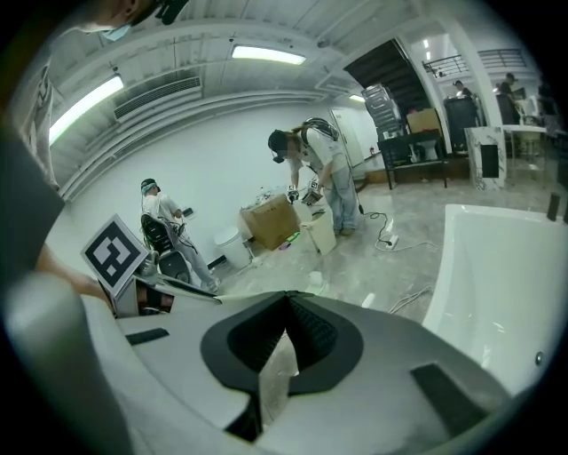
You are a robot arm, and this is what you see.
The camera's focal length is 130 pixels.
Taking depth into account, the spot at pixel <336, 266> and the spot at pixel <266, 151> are 2.40 m apart.
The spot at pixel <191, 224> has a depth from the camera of 1.97 m.
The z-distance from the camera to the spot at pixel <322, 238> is 1.27 m.
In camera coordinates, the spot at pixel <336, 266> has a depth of 1.11 m.
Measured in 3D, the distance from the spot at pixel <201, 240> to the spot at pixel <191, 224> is 0.32 m.
